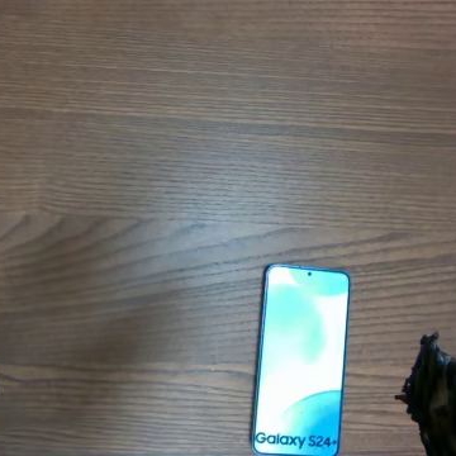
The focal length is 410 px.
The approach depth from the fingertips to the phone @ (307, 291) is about 221mm.
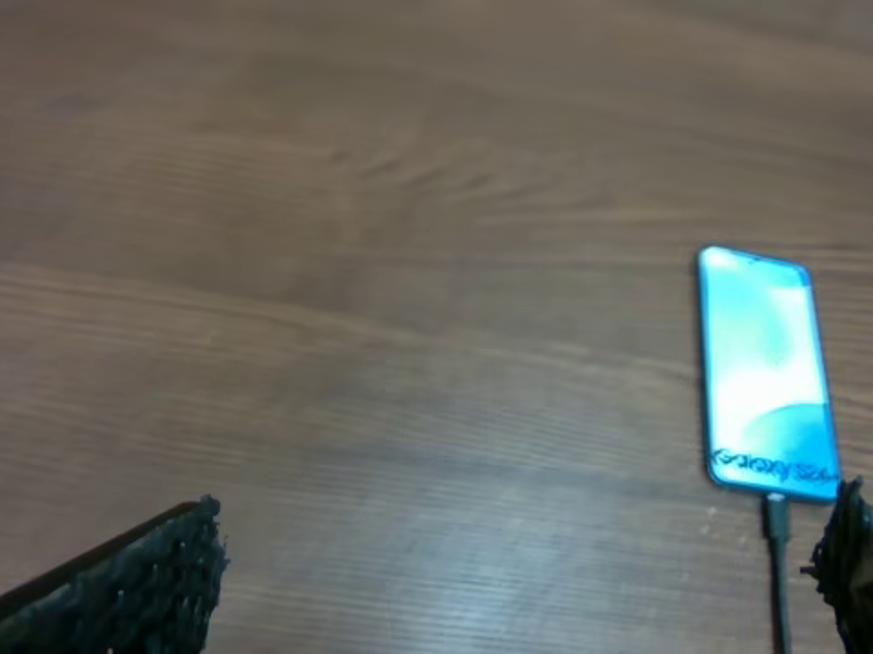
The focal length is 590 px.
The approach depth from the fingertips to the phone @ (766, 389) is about 217mm.
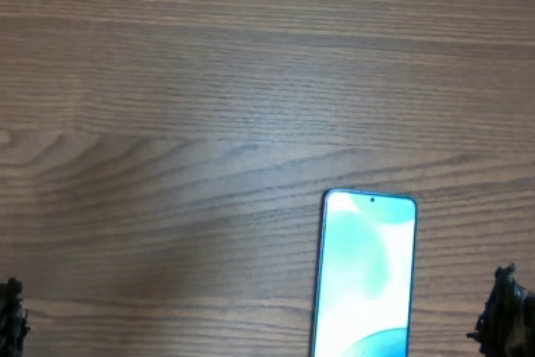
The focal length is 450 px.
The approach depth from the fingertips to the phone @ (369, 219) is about 222mm.
